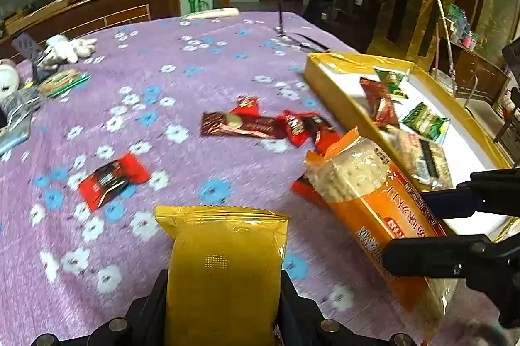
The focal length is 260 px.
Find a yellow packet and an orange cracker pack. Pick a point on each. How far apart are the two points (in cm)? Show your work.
Yellow packet: at (227, 255), depth: about 10.4 cm
Orange cracker pack: at (356, 179), depth: about 11.5 cm
Offset in the image plane: about 7.4 cm
Depth offset = 11.5 - 10.4 = 1.1 cm
Total distance = sqrt(offset in the image plane^2 + depth offset^2) = sqrt(7.4^2 + 1.1^2) = 7.5 cm
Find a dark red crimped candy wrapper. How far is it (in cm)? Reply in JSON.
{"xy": [107, 182], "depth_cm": 20.2}
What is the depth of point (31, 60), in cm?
31.5
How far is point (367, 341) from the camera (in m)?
0.069
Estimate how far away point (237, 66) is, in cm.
34.7
